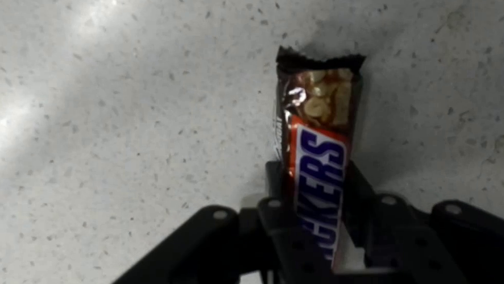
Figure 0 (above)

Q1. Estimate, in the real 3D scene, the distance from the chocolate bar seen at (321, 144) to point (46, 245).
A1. Just about 0.154m.

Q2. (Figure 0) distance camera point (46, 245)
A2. About 0.195m.

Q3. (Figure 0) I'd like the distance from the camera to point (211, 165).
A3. Maybe 0.179m.

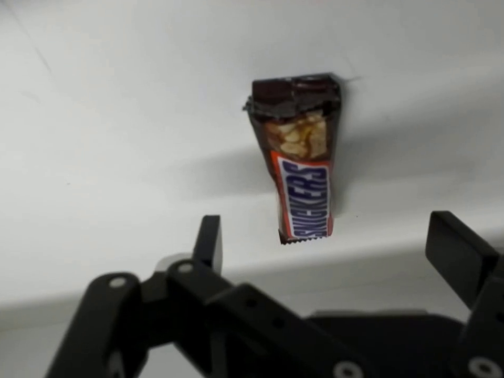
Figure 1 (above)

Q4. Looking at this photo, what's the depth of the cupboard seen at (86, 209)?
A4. Estimated at 0.223m.

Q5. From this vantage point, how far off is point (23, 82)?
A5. I'd estimate 0.141m.

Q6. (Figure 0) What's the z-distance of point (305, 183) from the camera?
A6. It's roughly 0.147m from the lens.

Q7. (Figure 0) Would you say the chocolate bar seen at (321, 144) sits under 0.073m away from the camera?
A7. No.

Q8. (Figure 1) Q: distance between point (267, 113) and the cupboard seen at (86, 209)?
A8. Just about 0.138m.

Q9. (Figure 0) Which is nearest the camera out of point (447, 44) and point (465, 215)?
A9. Point (465, 215) is in front.

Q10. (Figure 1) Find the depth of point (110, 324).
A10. Looks like 0.090m.

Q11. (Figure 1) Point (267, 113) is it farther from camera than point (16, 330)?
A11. No.

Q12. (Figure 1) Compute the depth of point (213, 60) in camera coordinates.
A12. It's roughly 0.136m from the lens.

